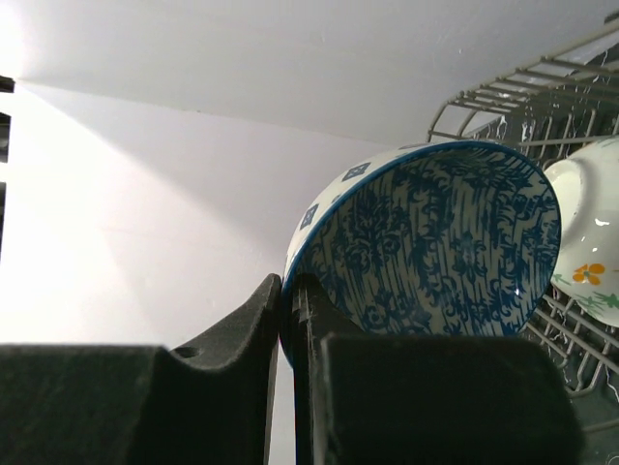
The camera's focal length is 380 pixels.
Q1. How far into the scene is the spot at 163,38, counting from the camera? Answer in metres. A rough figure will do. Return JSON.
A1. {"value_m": 0.52}

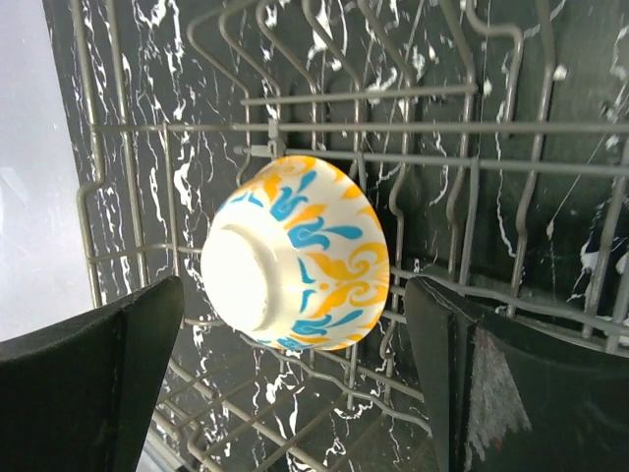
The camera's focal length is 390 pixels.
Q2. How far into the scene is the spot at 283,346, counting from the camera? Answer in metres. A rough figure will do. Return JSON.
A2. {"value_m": 0.21}

